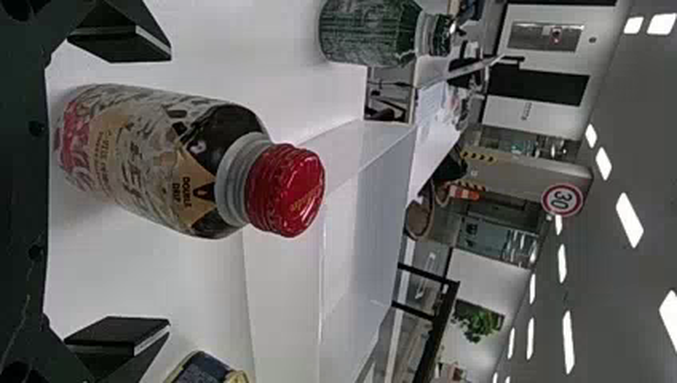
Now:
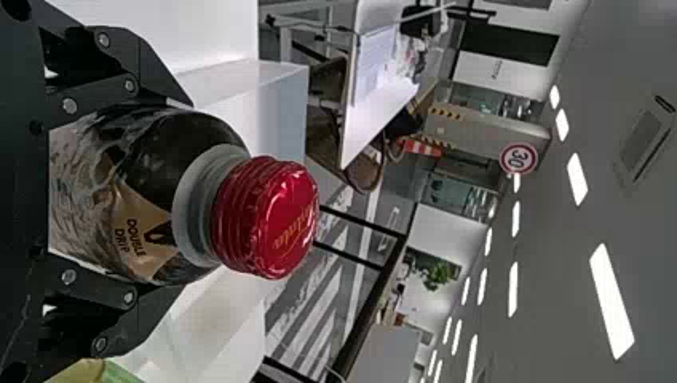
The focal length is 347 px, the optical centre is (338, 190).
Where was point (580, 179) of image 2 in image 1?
[633, 220]
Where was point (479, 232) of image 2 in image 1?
[521, 277]
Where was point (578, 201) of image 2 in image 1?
[634, 244]
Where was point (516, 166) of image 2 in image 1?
[560, 208]
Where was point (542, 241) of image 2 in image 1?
[595, 288]
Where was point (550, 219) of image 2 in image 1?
[602, 263]
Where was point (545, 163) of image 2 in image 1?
[588, 204]
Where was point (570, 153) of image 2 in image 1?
[618, 193]
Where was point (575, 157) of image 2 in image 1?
[624, 196]
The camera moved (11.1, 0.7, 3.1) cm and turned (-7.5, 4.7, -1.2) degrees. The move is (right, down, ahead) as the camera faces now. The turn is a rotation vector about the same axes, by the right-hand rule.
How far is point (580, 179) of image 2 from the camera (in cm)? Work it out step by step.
Same point in image 1: (633, 220)
Lens distortion: small
Without the rotation = (633, 220) rotated by (7.5, -4.7, 1.2) degrees = (586, 180)
Parallax in x = 586 − 580 = 6 px, too small to triangulate
Depth by eye ≈ 496.2 cm
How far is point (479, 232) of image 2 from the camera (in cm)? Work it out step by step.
Same point in image 1: (521, 277)
Lens distortion: small
Without the rotation = (521, 277) rotated by (7.5, -4.7, 1.2) degrees = (481, 231)
Parallax in x = 481 − 479 = 2 px, too small to triangulate
Depth by eye ≈ 1139.3 cm
